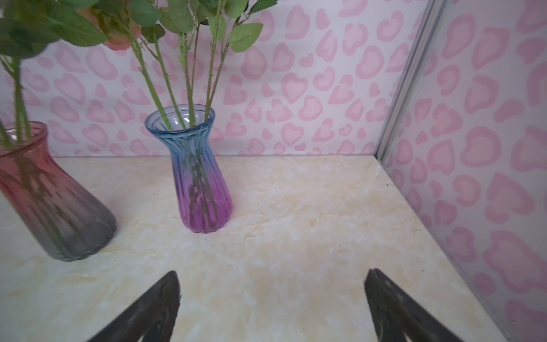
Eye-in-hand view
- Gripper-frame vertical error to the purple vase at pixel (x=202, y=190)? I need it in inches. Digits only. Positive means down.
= 3.6
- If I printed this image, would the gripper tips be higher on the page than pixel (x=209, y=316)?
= yes
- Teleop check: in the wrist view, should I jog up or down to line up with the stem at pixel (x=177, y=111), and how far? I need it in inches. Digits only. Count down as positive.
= -1.1
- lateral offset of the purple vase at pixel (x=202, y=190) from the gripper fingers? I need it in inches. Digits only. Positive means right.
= -4.6
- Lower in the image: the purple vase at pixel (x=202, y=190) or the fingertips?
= the fingertips
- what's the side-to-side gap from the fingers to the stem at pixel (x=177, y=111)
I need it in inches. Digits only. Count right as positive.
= -6.0
